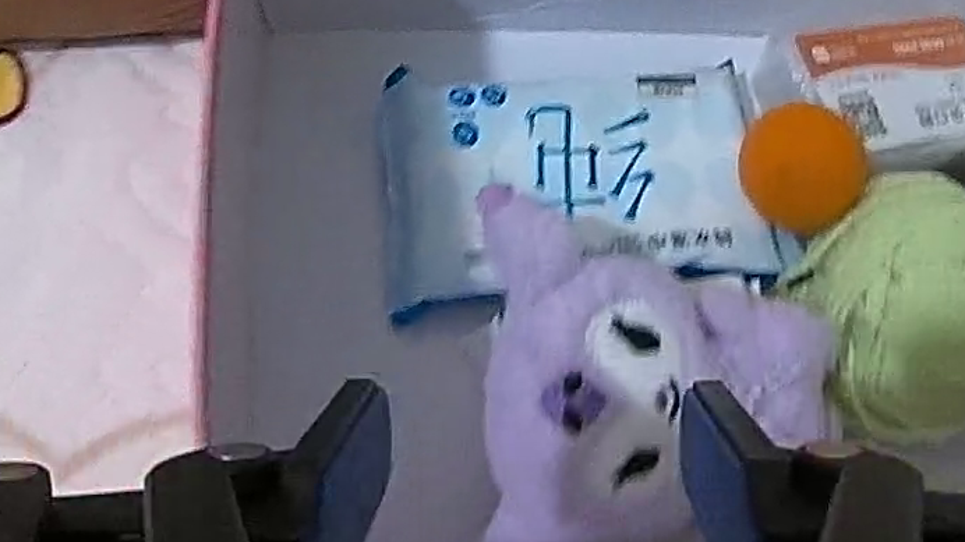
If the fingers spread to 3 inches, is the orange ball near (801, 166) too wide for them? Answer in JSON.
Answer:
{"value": false}
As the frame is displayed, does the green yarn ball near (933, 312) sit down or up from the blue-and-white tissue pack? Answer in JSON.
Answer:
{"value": "down"}
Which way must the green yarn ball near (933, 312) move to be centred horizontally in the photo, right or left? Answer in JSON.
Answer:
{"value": "left"}
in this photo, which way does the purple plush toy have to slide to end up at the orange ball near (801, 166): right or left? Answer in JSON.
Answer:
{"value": "right"}
